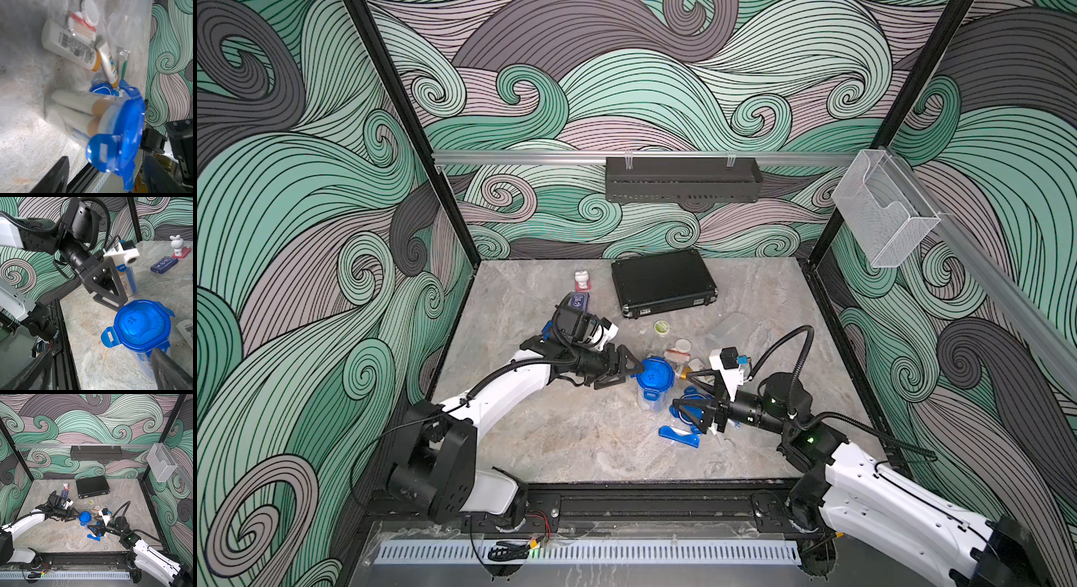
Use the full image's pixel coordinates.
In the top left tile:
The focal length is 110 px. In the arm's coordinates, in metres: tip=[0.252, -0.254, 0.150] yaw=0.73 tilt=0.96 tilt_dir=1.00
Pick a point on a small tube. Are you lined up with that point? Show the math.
Small tube: pixel (108, 63)
Going straight down, the gripper lands at: (106, 159)
Error right in the picture ≈ 0.165 m
Error up in the picture ≈ 0.085 m
Picture right, in the arm's axes = (cos(yaw), sin(yaw)) = (cos(0.73), sin(0.73)) = (0.745, 0.667)
Picture up, in the arm's axes = (-sin(yaw), cos(yaw)) = (-0.667, 0.745)
Move = error right · picture right + error up · picture up = 0.165 · (0.745, 0.667) + 0.085 · (-0.667, 0.745) = (0.066, 0.173) m
Target = tip + move = (0.252, -0.254) + (0.066, 0.173) = (0.318, -0.081) m
Distance to move = √(0.066² + 0.173²) = 0.185 m
Lined up (within 0.02 m)? 0.185 ≥ 0.02, so no
